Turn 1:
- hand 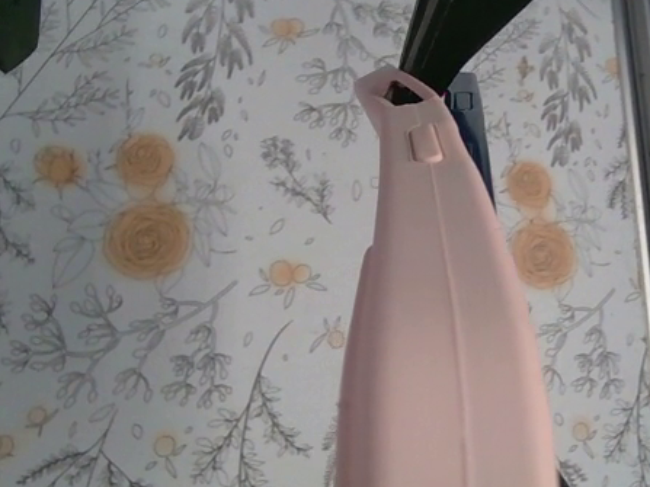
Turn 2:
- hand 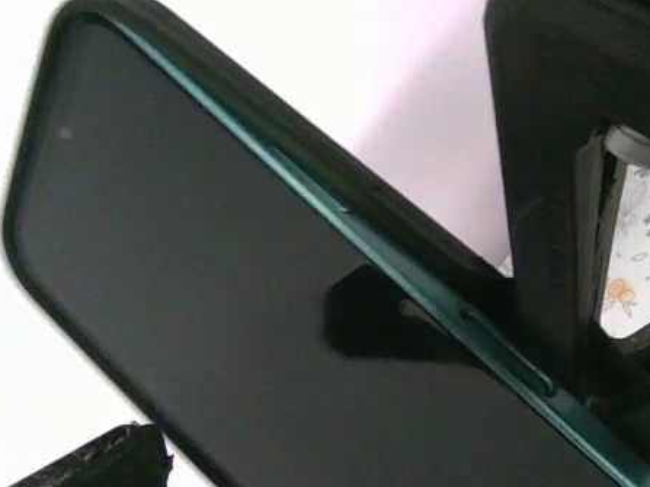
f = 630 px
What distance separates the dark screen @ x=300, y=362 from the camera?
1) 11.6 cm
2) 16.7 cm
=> 1)
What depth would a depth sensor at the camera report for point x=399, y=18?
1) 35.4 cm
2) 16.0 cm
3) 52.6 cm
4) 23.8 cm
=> 1)
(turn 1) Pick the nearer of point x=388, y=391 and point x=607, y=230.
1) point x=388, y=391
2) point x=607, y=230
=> 1)
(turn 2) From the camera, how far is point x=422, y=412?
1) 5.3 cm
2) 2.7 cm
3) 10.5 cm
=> 3)
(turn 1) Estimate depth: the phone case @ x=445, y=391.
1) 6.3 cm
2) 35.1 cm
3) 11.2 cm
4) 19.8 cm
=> 1)
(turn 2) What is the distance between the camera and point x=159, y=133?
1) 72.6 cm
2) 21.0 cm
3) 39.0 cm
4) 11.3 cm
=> 4)
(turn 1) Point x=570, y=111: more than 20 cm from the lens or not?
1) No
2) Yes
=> 2)
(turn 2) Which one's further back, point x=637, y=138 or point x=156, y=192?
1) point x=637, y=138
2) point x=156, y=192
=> 2)
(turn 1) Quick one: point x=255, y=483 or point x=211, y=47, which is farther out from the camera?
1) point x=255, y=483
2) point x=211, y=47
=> 2)
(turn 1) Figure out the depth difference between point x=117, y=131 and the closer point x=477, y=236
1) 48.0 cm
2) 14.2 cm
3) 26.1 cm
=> 3)
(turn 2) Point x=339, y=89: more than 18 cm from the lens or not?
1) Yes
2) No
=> 1)
